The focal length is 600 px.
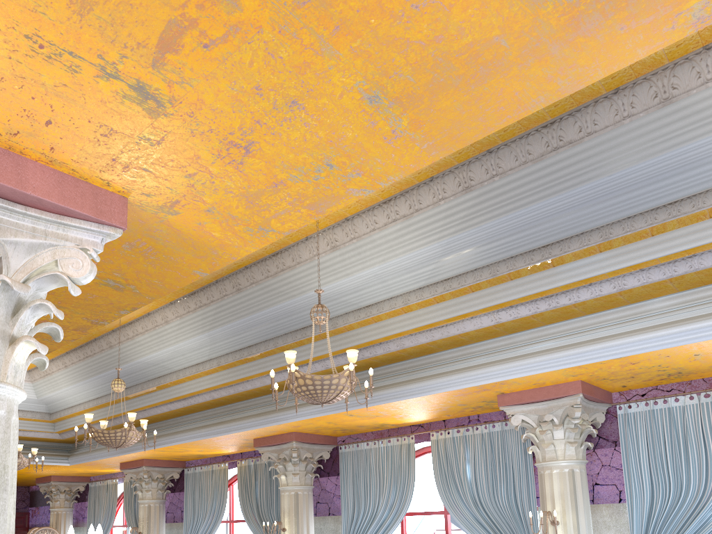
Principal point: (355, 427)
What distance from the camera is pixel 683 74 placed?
14.0 ft

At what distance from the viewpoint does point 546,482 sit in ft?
23.6

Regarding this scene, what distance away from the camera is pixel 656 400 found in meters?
7.13

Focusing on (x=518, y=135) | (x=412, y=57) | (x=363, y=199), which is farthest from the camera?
(x=363, y=199)

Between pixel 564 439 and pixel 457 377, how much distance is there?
1.51 metres

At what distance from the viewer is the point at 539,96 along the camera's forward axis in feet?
7.01

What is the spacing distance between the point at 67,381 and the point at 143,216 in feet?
31.0

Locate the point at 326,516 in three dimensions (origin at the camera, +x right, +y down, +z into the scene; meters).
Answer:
(-0.53, 1.60, 10.67)

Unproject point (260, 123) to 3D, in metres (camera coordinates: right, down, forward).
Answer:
(-0.36, -1.13, 2.22)

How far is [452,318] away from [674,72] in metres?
2.89

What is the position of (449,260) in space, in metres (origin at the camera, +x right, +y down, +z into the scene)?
(0.97, -1.73, 6.18)

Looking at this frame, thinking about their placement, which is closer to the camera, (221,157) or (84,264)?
(221,157)

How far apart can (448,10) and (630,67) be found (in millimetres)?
3388

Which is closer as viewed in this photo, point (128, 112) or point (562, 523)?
point (128, 112)

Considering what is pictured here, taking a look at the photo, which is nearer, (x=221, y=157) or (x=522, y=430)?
(x=221, y=157)

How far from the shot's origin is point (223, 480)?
12.6 metres

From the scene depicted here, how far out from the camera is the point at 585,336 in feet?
20.3

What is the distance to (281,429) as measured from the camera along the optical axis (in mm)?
9551

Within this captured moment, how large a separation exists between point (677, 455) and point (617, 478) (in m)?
0.77

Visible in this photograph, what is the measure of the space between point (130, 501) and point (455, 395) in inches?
414

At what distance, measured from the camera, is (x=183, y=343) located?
8.84 m

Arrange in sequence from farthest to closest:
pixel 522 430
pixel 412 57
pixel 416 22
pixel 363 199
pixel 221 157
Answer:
pixel 522 430, pixel 363 199, pixel 221 157, pixel 412 57, pixel 416 22

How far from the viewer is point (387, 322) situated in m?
7.01
